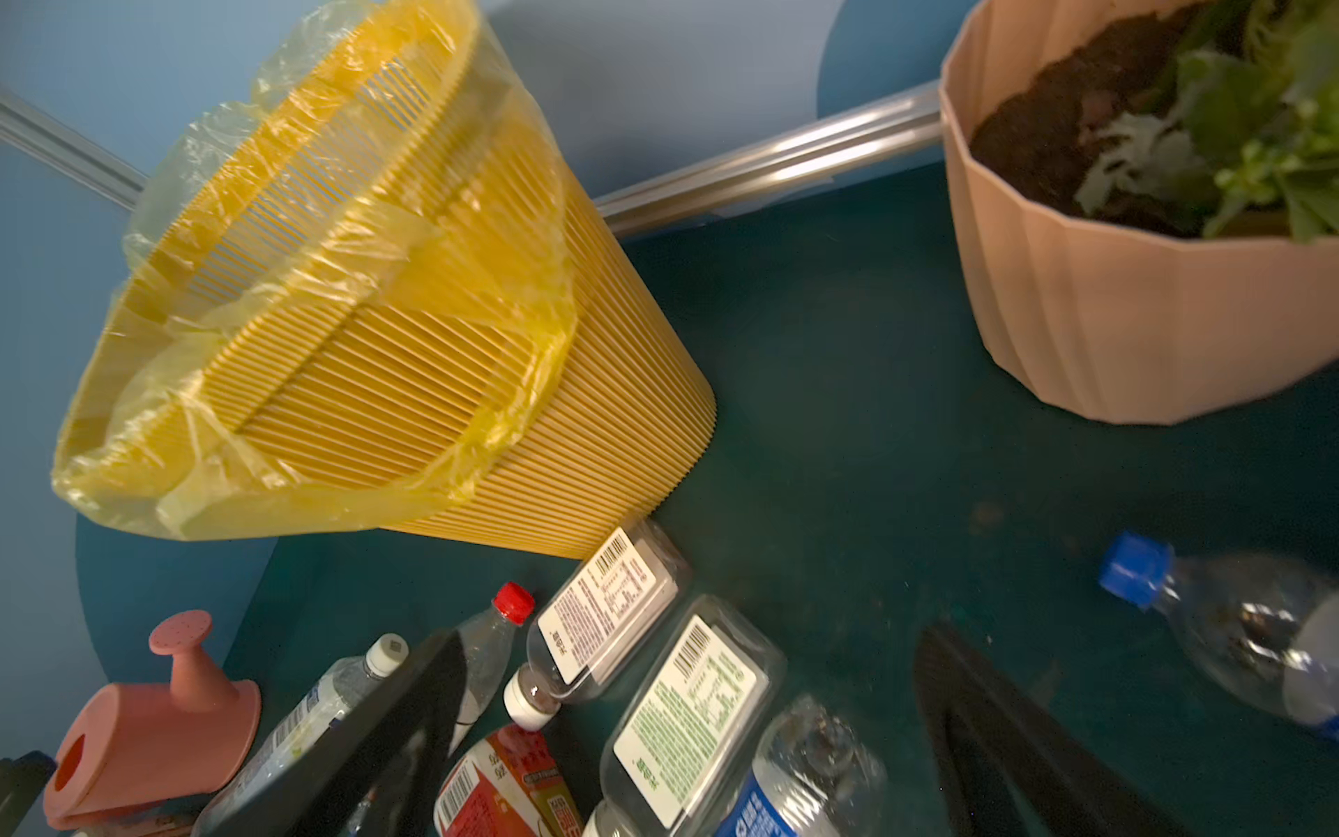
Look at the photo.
<question>Check whether the bottle at (x=616, y=597) measures more than 5 cm from side to side.</question>
<answer>Yes.</answer>
<question>How far back from the lens is the bottle at (x=616, y=597), in centimetres?</question>
<answer>34.0</answer>
